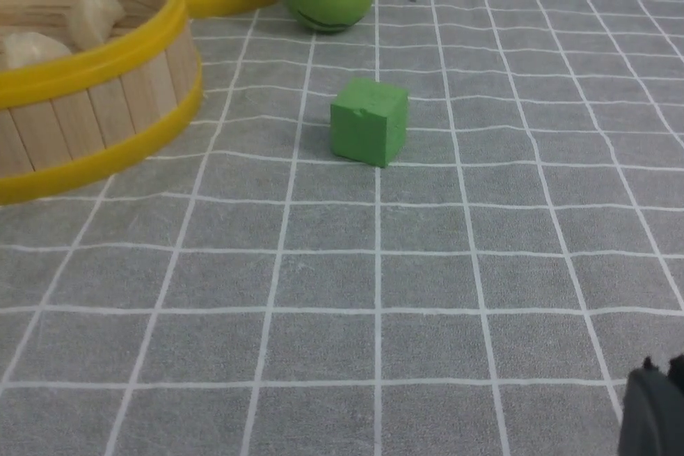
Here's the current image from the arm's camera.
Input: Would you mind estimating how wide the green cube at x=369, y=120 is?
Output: I'd estimate 4.7 cm.
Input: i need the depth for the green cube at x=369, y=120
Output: 34.9 cm from the camera.
